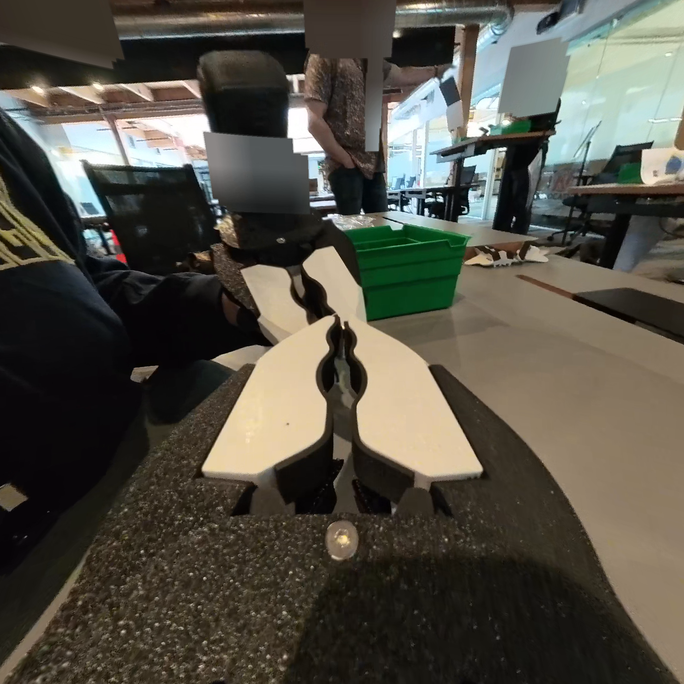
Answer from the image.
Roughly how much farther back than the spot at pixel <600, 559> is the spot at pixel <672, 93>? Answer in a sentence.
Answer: The spot at pixel <672, 93> sits 2869mm further back.
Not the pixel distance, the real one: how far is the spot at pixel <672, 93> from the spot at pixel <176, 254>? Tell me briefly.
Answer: Approximately 5060mm.
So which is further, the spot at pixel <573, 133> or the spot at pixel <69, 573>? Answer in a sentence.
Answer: That would be the spot at pixel <573, 133>.
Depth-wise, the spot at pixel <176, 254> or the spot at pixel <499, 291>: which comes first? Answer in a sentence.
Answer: I'd say the spot at pixel <499, 291>.
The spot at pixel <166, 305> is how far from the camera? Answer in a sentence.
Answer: The depth is 296mm.
